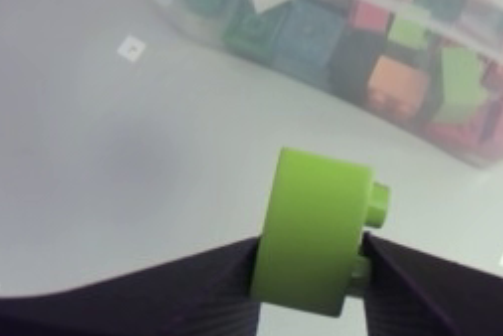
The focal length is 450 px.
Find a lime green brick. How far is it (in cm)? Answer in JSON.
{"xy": [305, 223], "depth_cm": 8.1}
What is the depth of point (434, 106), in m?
0.205
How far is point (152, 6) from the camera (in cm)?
29.9
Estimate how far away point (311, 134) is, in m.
0.270
